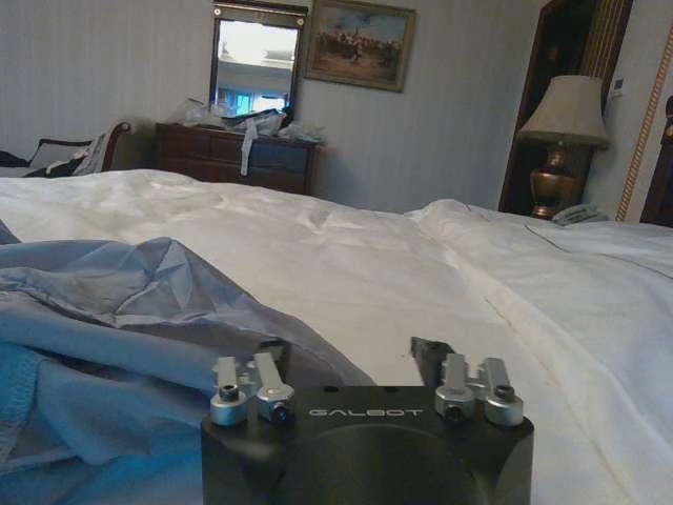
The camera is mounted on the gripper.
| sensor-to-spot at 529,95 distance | 318 centimetres |
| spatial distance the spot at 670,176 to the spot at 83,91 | 402 centimetres |
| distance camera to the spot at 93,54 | 337 centimetres |
